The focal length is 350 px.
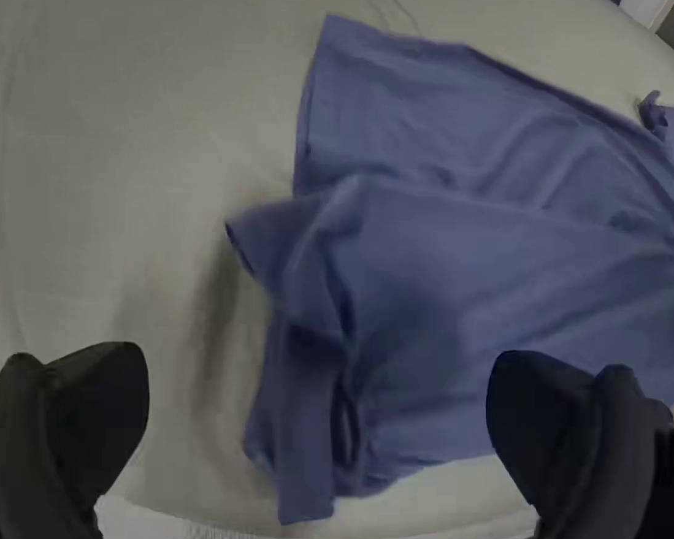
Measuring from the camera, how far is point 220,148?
18.7 centimetres

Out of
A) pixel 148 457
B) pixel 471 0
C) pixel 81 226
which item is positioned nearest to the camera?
pixel 148 457

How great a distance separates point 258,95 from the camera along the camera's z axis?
20.6 centimetres

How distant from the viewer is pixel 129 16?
0.213m

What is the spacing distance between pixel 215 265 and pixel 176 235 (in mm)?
26

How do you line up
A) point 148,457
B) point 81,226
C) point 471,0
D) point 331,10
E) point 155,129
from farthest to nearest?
point 471,0 → point 331,10 → point 155,129 → point 81,226 → point 148,457

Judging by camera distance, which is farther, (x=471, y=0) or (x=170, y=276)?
(x=471, y=0)

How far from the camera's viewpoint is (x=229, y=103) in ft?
0.652

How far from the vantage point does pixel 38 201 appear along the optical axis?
0.151 meters

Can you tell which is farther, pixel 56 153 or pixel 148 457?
pixel 56 153

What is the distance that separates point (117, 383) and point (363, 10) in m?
0.347

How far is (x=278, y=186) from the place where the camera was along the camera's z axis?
186mm

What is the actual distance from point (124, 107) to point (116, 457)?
209mm

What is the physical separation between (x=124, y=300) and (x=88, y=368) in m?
0.099

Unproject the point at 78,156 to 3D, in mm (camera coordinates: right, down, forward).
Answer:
(-158, -61, 165)

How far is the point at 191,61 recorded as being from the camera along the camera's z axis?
206mm

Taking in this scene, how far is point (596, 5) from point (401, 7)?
33.10 inches

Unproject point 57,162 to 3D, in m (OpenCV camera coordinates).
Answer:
(-0.172, -0.056, 0.160)

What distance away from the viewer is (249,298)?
0.165 metres

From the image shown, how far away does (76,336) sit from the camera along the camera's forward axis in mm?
138

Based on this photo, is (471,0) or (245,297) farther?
(471,0)

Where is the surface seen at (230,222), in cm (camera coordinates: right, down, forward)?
(-5.5, -2.3, 17.2)

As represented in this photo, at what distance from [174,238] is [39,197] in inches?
3.72
